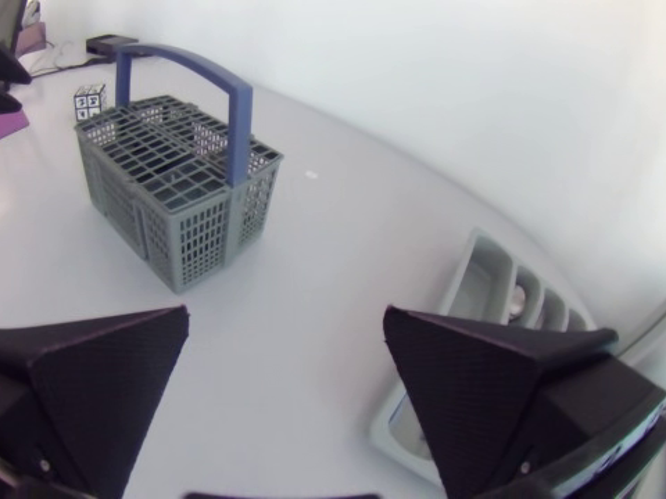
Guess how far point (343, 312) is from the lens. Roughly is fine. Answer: 35 cm
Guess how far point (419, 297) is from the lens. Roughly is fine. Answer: 41 cm
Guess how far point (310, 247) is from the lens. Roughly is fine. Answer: 41 cm
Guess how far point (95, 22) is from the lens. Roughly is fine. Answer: 86 cm
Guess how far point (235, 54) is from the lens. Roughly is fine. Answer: 74 cm
